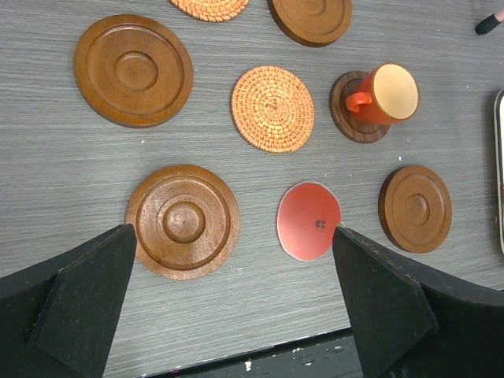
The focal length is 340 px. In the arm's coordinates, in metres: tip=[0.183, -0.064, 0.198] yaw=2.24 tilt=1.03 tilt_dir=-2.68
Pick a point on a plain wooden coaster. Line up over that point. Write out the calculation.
Plain wooden coaster: at (414, 198)
Going straight down, the gripper lands at: (172, 232)
Gap right in the picture ≈ 0.299 m
Gap up in the picture ≈ 0.041 m
Picture right, in the arm's axes = (cos(yaw), sin(yaw)) = (cos(2.24), sin(2.24)) = (-0.620, 0.784)
Picture up, in the arm's axes = (-sin(yaw), cos(yaw)) = (-0.784, -0.620)
Move = gap right * picture right + gap up * picture up = 0.299 * (-0.620, 0.784) + 0.041 * (-0.784, -0.620) = (-0.218, 0.209) m
New position = tip + move = (0.183, -0.064) + (-0.218, 0.209) = (-0.035, 0.145) m
Length of the move = sqrt((-0.218)^2 + 0.209^2) = 0.302 m
Lined up already (within 0.02 m)? 0.302 >= 0.02, so no
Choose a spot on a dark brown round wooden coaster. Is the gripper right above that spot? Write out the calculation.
Dark brown round wooden coaster: at (134, 67)
Going straight down, the gripper lands at: (172, 232)
Gap right in the picture ≈ -0.040 m
Gap up in the picture ≈ 0.157 m
Picture right, in the arm's axes = (cos(yaw), sin(yaw)) = (cos(2.24), sin(2.24)) = (-0.620, 0.784)
Picture up, in the arm's axes = (-sin(yaw), cos(yaw)) = (-0.784, -0.620)
Move = gap right * picture right + gap up * picture up = -0.040 * (-0.620, 0.784) + 0.157 * (-0.784, -0.620) = (-0.098, -0.129) m
New position = tip + move = (0.183, -0.064) + (-0.098, -0.129) = (0.085, -0.193) m
Length of the move = sqrt((-0.098)^2 + (-0.129)^2) = 0.162 m
Lined up (within 0.02 m)? 0.162 >= 0.02, so no
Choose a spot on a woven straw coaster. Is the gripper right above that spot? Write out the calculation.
Woven straw coaster: at (272, 104)
Going straight down, the gripper lands at: (172, 232)
Gap right in the picture ≈ 0.105 m
Gap up in the picture ≈ 0.138 m
Picture right, in the arm's axes = (cos(yaw), sin(yaw)) = (cos(2.24), sin(2.24)) = (-0.620, 0.784)
Picture up, in the arm's axes = (-sin(yaw), cos(yaw)) = (-0.784, -0.620)
Move = gap right * picture right + gap up * picture up = 0.105 * (-0.620, 0.784) + 0.138 * (-0.784, -0.620) = (-0.173, -0.003) m
New position = tip + move = (0.183, -0.064) + (-0.173, -0.003) = (0.010, -0.067) m
Length of the move = sqrt((-0.173)^2 + (-0.003)^2) = 0.173 m
Lined up (within 0.02 m)? 0.173 >= 0.02, so no
